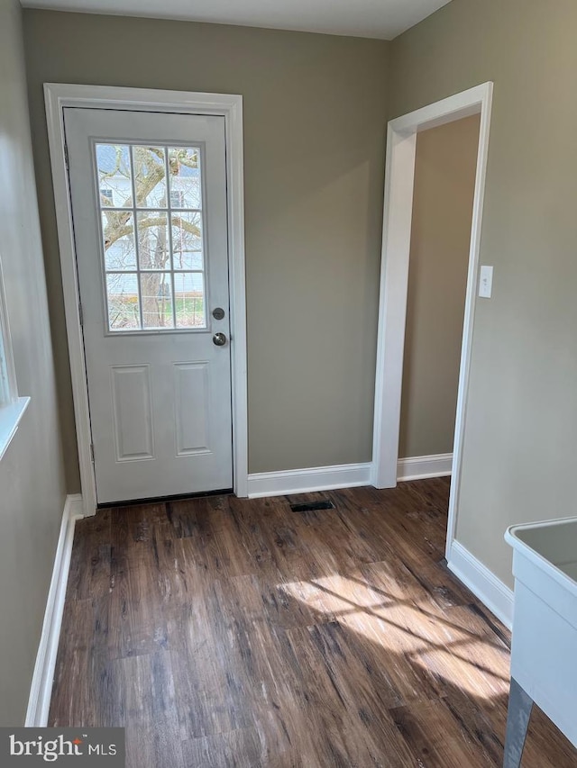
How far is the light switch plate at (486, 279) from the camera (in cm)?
222.7
